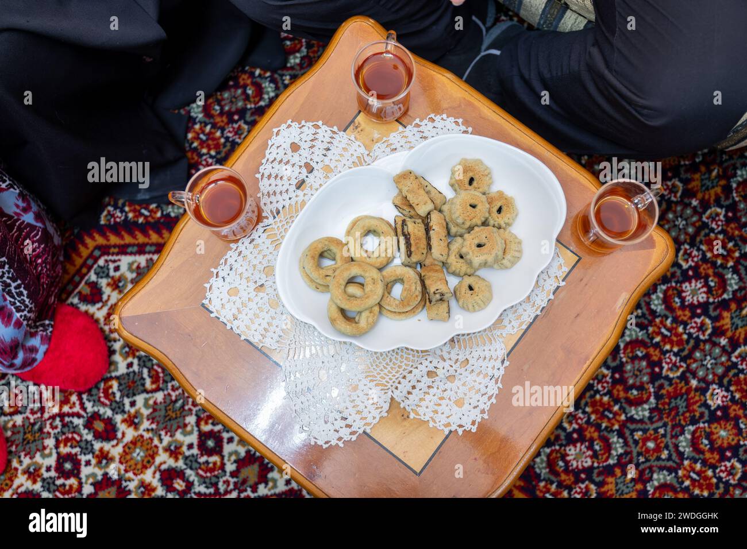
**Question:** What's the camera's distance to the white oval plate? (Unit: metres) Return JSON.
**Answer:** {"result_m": 0.708}

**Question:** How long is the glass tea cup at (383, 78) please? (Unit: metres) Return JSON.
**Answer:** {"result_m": 0.096}

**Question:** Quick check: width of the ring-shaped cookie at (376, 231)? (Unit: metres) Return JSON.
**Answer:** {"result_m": 0.056}

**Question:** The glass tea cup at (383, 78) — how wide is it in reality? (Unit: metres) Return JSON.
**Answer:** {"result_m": 0.065}

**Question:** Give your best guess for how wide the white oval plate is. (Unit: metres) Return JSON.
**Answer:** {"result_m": 0.191}

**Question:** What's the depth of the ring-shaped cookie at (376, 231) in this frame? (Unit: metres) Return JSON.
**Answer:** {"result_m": 0.684}

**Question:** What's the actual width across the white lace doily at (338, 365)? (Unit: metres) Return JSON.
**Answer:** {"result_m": 0.339}

